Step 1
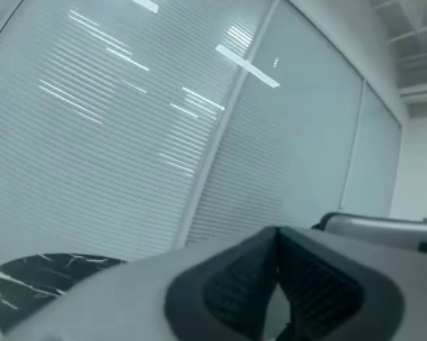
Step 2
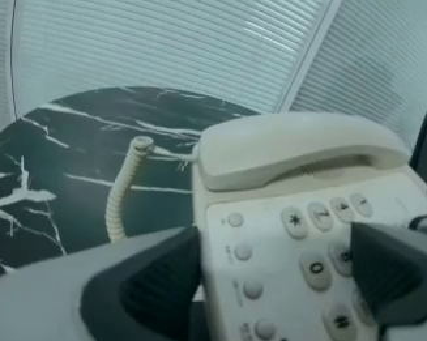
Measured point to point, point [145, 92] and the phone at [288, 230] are 51 cm apart.
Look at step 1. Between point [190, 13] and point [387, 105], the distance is 188 cm.
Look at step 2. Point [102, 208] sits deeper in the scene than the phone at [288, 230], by 15 cm.
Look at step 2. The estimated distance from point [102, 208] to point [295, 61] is 65 cm.
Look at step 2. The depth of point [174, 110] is 48 cm.
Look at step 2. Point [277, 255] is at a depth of 10 cm.
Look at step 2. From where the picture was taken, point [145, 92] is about 50 cm away.
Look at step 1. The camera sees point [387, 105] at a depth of 134 cm.
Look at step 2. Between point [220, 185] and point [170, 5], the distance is 60 cm.
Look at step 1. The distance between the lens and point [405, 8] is 85 cm.
